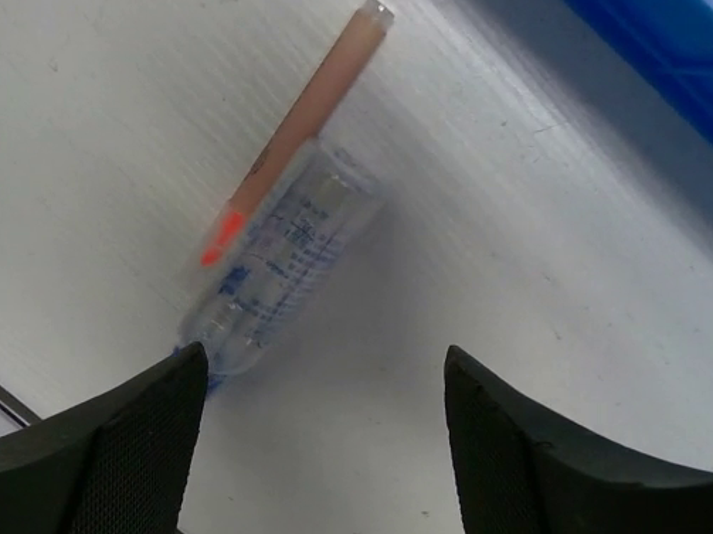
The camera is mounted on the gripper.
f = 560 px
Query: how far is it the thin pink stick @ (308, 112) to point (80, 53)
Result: 8.2 centimetres
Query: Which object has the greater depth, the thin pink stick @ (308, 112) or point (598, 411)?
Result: point (598, 411)
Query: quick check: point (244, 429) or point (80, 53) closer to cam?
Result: point (80, 53)
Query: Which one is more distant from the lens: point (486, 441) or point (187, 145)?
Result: point (187, 145)
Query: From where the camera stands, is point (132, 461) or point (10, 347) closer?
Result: point (132, 461)
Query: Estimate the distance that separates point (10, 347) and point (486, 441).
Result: 21.7 centimetres
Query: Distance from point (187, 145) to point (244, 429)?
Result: 12.0 centimetres
